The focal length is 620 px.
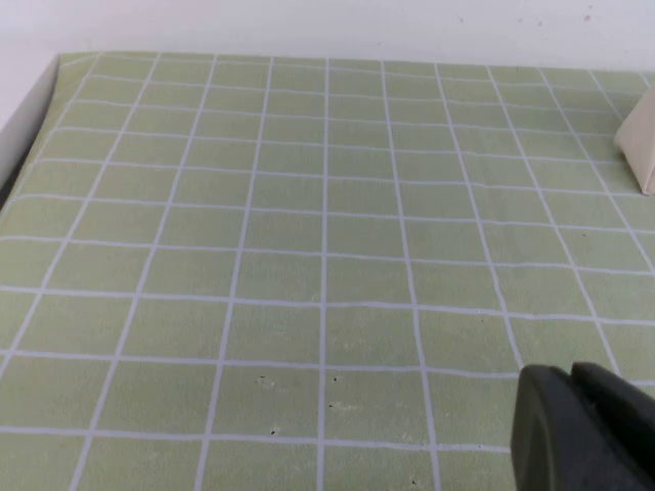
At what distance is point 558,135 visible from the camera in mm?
481

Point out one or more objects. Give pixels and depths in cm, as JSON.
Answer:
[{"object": "pencil case", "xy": [641, 139], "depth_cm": 42.5}]

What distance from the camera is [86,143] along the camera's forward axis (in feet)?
1.417

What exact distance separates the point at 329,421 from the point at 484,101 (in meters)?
0.341

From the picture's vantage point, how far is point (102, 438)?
0.862ft

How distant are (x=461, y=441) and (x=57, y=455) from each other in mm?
170

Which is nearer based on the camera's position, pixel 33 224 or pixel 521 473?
pixel 521 473

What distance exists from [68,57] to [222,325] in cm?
35.4

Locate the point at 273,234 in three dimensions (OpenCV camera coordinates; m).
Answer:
(-0.030, -0.011, 0.370)

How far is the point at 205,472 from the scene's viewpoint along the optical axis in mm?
254

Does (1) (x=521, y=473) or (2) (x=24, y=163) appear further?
(2) (x=24, y=163)

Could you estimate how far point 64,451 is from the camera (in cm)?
25.7

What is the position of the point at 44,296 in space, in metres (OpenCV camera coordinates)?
(-0.144, 0.022, 0.321)

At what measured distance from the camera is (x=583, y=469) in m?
0.077

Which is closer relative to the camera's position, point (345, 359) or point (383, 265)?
point (345, 359)

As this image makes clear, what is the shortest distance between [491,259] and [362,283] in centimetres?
8.1

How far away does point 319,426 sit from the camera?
0.273 metres

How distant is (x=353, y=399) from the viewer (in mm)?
285
